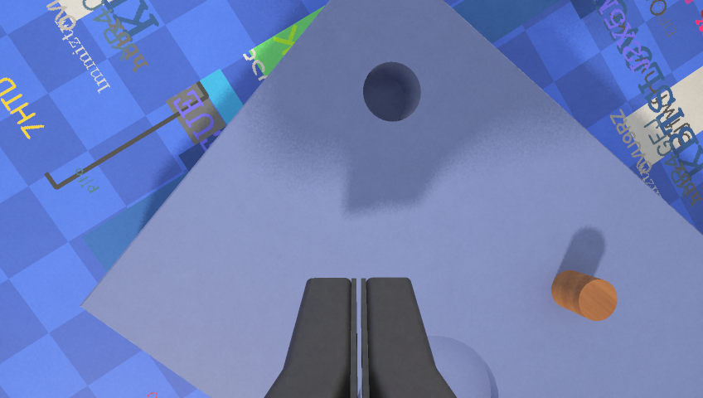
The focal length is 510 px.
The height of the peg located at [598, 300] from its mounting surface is 14mm.
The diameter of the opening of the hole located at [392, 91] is 17mm.
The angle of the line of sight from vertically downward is 8°.
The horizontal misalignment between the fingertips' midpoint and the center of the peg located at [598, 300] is 69mm.
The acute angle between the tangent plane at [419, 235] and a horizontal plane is 0°.
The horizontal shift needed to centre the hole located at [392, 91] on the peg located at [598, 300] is 79mm.
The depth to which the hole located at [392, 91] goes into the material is 18mm.
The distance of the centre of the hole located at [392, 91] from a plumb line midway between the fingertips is 55mm.
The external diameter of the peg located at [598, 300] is 11mm.
